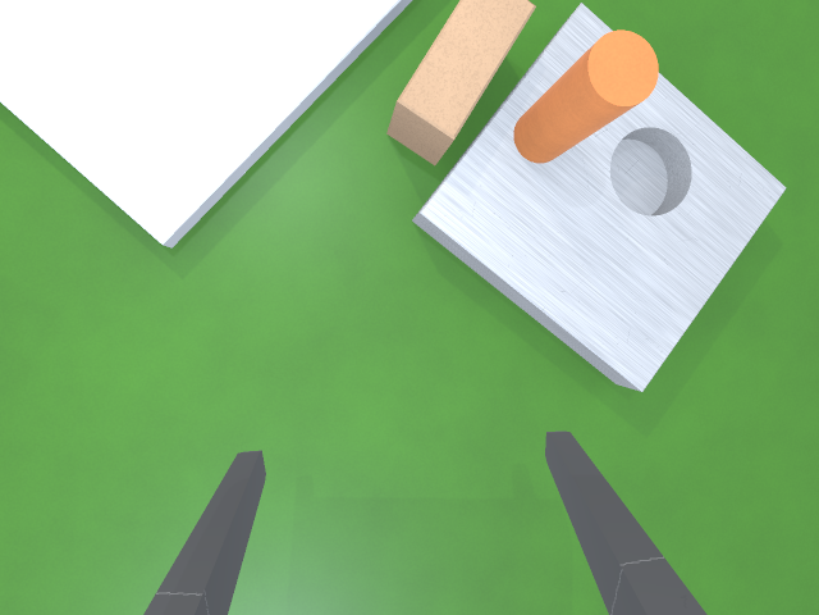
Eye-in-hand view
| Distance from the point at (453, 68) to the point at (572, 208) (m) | 0.06 |
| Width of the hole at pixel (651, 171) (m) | 0.03 |
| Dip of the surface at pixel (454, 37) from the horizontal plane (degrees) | 0 |
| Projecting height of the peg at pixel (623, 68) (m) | 0.05 |
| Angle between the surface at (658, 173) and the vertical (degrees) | 90 |
